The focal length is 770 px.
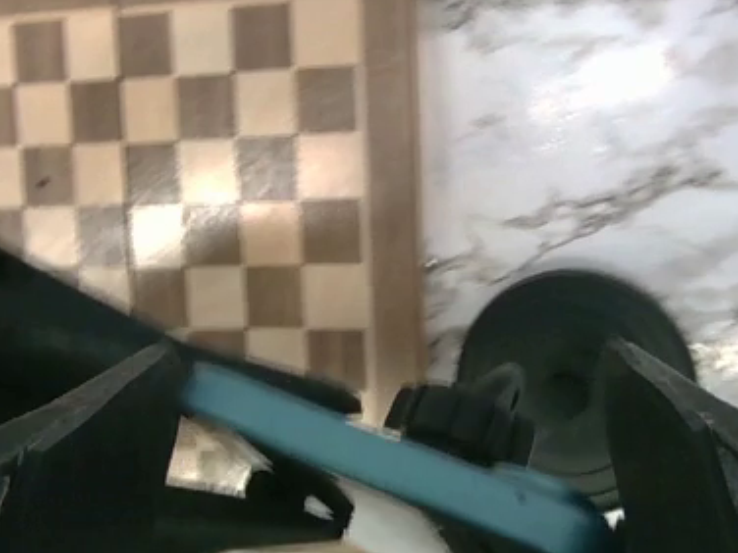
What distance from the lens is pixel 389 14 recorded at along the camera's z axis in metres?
0.347

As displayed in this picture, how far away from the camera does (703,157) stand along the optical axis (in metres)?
0.345

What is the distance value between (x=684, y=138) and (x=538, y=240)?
0.269 ft

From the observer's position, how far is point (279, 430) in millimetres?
137

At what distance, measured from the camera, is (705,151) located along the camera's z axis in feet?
1.130

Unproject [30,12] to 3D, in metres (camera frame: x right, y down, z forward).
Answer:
(-0.167, -0.131, 0.388)

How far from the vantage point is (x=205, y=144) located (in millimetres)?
375

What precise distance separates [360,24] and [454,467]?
0.880 ft

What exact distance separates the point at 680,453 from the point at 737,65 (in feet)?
0.968

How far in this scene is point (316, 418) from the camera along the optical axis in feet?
0.447

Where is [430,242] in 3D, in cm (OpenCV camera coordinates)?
(3.1, -1.7, 38.0)

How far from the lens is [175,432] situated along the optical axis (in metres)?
0.149

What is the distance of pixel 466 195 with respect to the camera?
0.373 m

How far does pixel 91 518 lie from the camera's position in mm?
114

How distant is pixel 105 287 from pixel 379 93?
0.558ft

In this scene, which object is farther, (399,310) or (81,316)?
(399,310)

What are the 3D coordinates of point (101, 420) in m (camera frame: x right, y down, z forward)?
(-0.040, 0.021, 0.118)

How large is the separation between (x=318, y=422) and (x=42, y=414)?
0.044 metres

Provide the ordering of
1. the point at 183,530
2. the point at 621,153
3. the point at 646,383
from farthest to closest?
the point at 621,153 → the point at 183,530 → the point at 646,383

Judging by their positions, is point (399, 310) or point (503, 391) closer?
point (503, 391)

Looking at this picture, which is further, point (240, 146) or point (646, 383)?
point (240, 146)

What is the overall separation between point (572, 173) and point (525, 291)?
0.198ft

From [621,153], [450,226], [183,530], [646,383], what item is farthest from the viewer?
[450,226]
